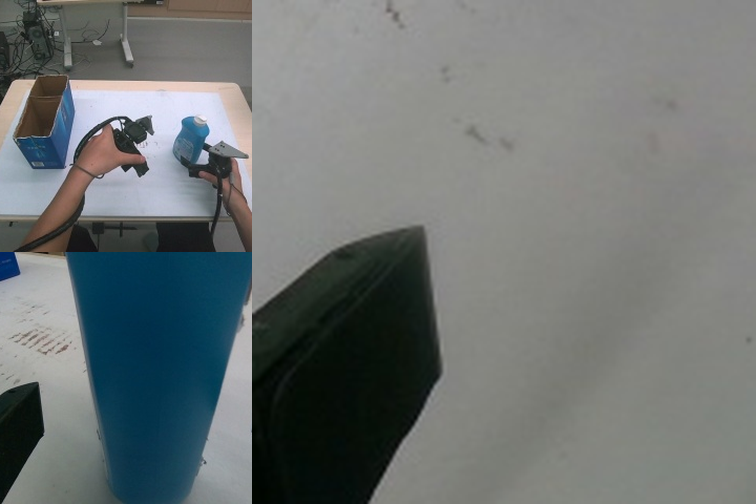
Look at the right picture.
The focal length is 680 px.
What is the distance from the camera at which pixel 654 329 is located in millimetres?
217

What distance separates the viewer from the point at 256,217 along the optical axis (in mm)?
235

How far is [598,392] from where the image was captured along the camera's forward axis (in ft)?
0.732

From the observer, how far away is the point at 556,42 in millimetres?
211

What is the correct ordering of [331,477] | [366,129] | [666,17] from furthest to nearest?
[366,129] > [666,17] > [331,477]

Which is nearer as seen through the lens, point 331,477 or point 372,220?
point 331,477

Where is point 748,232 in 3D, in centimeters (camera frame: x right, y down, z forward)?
(7.7, -0.6, 20.7)

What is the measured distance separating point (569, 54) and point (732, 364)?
4.42 inches

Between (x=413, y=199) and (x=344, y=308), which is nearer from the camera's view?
(x=344, y=308)

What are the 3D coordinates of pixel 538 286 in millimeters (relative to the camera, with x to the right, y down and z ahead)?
(12, 11, 222)

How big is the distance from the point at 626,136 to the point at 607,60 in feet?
0.079

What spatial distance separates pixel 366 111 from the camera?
225mm

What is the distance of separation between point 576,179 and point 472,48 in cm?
5.2

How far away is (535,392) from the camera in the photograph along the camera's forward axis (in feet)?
0.744

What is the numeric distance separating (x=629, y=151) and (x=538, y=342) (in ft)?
0.223

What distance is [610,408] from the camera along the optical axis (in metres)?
0.223

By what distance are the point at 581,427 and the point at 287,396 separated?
167mm

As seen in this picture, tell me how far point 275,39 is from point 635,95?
0.112 meters

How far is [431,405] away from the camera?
0.233m

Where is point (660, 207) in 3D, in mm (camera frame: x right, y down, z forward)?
(49, -14, 212)

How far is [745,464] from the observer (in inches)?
8.55

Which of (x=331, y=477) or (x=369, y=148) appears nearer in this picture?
(x=331, y=477)

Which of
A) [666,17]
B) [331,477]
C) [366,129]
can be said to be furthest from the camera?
[366,129]
